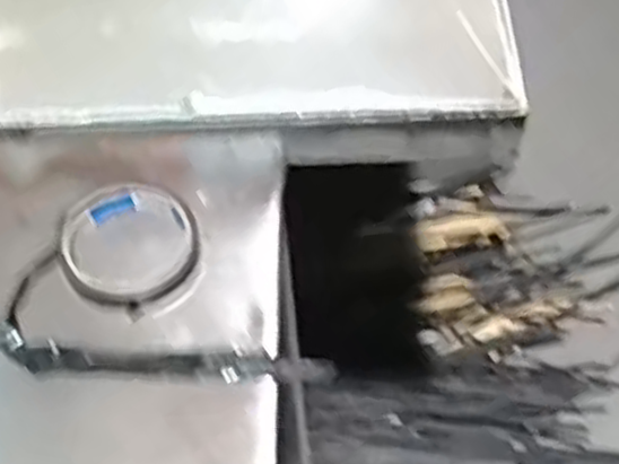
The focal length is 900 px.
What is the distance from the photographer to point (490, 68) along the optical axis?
662 millimetres

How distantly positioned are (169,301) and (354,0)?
295 mm

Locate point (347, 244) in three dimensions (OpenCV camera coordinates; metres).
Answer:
(0.058, 0.019, 1.382)

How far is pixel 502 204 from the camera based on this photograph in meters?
1.512

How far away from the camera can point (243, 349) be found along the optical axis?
1.796 ft

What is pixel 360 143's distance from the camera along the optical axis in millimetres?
673

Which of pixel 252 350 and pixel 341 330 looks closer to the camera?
pixel 252 350

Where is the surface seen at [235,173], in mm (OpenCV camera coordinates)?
(-52, -41, 624)

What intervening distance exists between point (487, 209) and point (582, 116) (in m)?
0.241

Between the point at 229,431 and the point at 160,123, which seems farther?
the point at 160,123

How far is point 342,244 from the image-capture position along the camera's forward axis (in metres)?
1.379

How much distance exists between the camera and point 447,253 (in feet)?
4.753

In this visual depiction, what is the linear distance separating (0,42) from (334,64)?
26.1cm

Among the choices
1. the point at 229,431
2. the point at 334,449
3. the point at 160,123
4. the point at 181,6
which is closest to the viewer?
the point at 229,431

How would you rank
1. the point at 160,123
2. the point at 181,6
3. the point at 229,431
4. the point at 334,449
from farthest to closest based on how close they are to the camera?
the point at 334,449 > the point at 181,6 > the point at 160,123 > the point at 229,431

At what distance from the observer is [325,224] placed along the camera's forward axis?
1.364 metres

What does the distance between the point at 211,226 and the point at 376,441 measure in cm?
77.0

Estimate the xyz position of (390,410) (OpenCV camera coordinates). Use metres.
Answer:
(0.118, 0.262, 1.314)

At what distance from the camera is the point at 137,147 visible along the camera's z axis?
63.8 centimetres

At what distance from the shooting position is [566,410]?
136.3 cm

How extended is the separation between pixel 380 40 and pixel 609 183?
101.7 centimetres

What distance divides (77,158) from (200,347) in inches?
7.03

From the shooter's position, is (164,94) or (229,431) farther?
(164,94)
